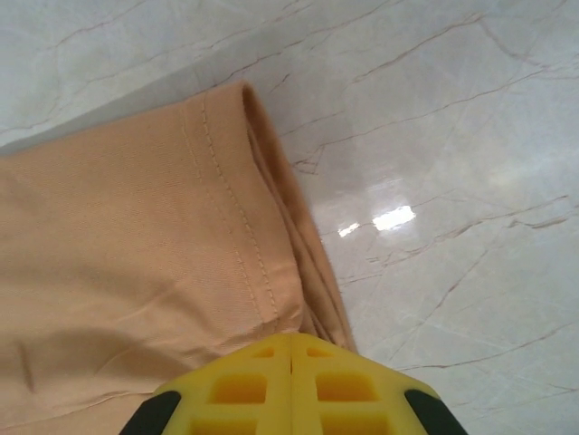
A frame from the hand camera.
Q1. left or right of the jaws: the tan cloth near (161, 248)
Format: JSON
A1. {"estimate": "left"}

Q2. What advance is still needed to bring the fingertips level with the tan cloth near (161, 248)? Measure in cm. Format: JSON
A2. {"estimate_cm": 4}

